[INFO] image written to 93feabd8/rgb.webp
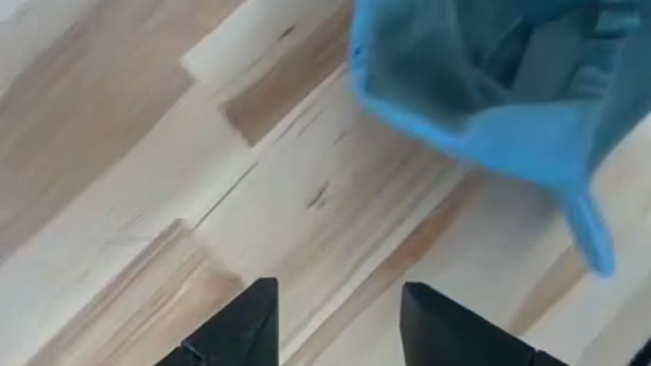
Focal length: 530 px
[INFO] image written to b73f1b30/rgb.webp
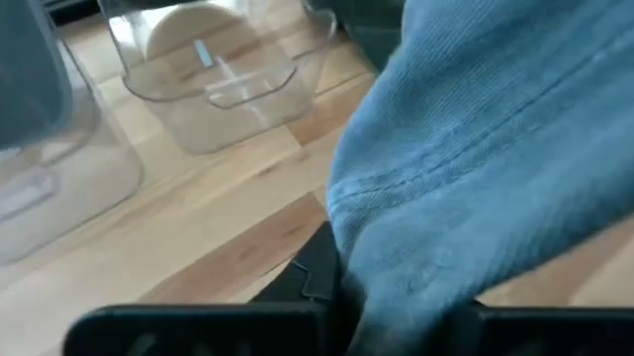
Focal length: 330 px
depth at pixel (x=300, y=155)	13.3 inches
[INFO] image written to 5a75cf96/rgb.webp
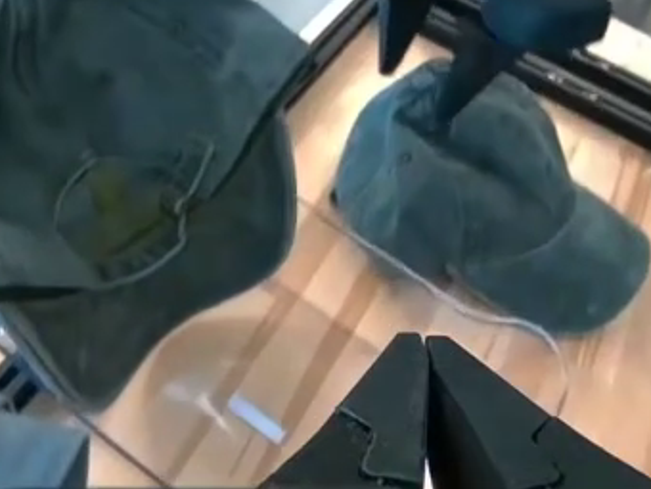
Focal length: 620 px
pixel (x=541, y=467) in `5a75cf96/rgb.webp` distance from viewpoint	2.4 inches
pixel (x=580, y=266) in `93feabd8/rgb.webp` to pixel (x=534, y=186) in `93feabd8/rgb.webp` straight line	3.2 inches
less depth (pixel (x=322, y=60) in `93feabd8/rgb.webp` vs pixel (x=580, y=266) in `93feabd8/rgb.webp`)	Pixel (x=322, y=60) in `93feabd8/rgb.webp`
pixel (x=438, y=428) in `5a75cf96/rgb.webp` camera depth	3.3 inches
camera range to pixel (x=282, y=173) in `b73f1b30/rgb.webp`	13.0 inches
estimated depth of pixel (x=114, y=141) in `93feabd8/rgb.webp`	7.6 inches
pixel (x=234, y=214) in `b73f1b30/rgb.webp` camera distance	12.2 inches
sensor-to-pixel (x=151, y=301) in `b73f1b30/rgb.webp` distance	10.8 inches
